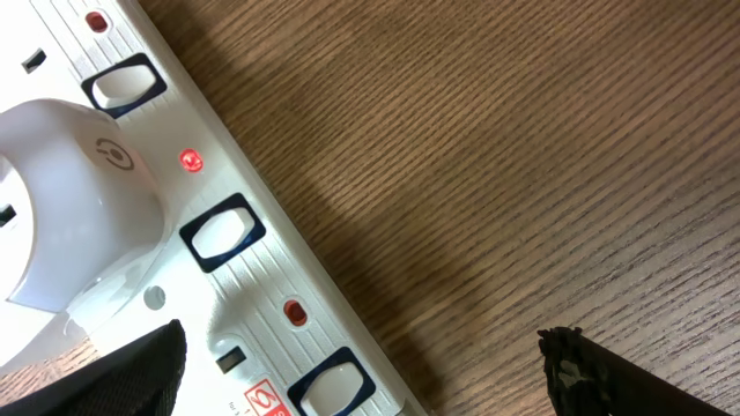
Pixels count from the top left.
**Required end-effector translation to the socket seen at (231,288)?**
left 1.5 inches / up 0.2 inches / forward 0.6 inches

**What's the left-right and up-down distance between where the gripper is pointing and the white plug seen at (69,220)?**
left 2.4 inches / up 1.4 inches

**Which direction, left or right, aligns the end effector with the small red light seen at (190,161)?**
left

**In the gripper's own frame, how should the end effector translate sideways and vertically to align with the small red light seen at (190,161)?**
left 2.1 inches / up 1.5 inches

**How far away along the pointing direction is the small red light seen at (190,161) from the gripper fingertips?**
1.4 inches

